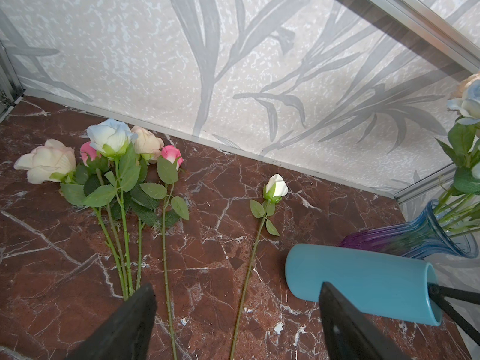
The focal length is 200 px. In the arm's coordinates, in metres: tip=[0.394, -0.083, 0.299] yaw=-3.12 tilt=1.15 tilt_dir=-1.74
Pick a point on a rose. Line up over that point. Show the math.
Rose: pixel (50, 160)
Where the gripper would land: (161, 328)
Error right in the image ≈ -0.216 m
Error up in the image ≈ 0.200 m
Image right, in the arm's axes = (cos(yaw), sin(yaw)) = (cos(-3.12), sin(-3.12)) = (-1.000, -0.022)
Image up, in the arm's axes = (-sin(yaw), cos(yaw)) = (0.022, -1.000)
Move = error right × image right + error up × image up = -0.216 × (-1.000, -0.022) + 0.200 × (0.022, -1.000) = (0.220, -0.195) m
Goal = tip + move = (0.394, -0.083) + (0.220, -0.195) = (0.614, -0.278) m
Distance to move = √(0.220² + (-0.195)²) = 0.294 m
Lined up before the move (within 0.02 m)? 0.294 ≥ 0.02, so no
